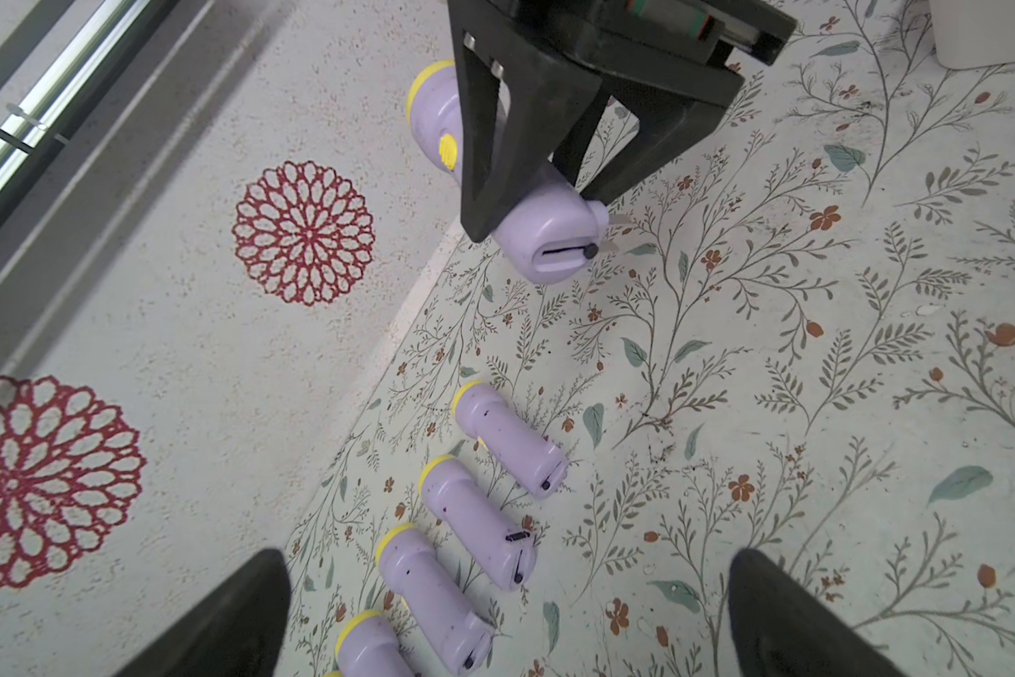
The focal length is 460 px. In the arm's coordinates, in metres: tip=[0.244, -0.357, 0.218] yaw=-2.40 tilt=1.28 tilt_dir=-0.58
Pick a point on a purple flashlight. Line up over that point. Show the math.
Purple flashlight: at (499, 545)
Going straight down, the gripper lands at: (803, 666)
Gap right in the picture ≈ -0.164 m
Gap up in the picture ≈ 0.074 m
Picture right, in the arm's axes = (cos(yaw), sin(yaw)) = (cos(-2.40), sin(-2.40)) = (-0.737, -0.675)
Picture up, in the arm's axes = (-sin(yaw), cos(yaw)) = (0.675, -0.737)
Move = gap right · picture right + gap up · picture up = -0.164 · (-0.737, -0.675) + 0.074 · (0.675, -0.737) = (0.171, 0.056) m
Goal = tip + move = (0.244, -0.357) + (0.171, 0.056) = (0.415, -0.301) m
Distance to move = √(0.171² + 0.056²) = 0.180 m
Already lined up (within 0.02 m)? 0.180 ≥ 0.02, so no
